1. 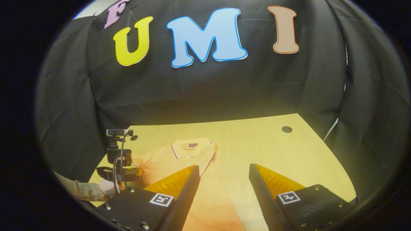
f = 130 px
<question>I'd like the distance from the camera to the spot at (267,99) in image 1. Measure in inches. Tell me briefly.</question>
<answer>Maybe 23.4 in.</answer>
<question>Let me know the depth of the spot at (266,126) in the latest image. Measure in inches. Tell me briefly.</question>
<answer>22.3 in or so.</answer>
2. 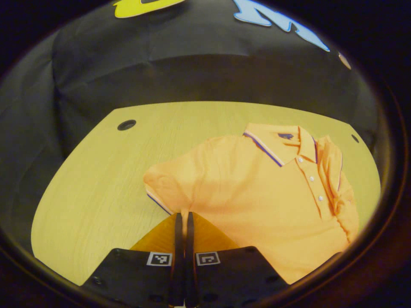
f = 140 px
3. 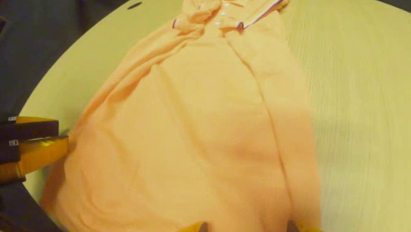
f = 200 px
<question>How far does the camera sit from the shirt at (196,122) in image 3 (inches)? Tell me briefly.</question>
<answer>It's about 7.1 in away.</answer>
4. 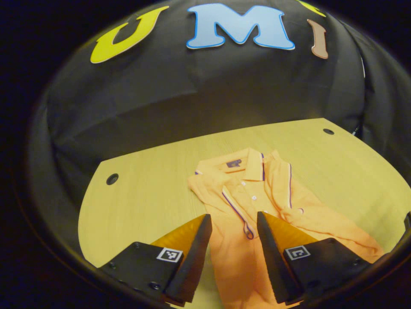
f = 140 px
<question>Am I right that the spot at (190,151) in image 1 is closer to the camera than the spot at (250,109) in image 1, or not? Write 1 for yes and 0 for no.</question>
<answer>1</answer>
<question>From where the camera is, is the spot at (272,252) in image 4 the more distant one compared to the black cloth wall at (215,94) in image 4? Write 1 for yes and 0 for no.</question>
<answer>0</answer>
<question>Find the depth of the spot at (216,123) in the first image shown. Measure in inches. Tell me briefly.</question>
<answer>About 26.8 in from the camera.</answer>
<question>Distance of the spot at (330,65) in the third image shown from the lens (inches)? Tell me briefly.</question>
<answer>7.4 in from the camera.</answer>
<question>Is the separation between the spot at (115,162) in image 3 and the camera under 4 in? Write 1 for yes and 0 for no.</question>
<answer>0</answer>
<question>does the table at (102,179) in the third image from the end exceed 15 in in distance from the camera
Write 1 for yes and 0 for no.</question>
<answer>0</answer>
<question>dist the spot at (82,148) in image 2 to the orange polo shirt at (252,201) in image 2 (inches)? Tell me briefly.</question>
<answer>That's roughly 17.7 in.</answer>
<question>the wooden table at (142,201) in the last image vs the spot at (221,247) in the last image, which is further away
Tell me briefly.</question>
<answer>The farther one is the wooden table at (142,201) in the last image.</answer>
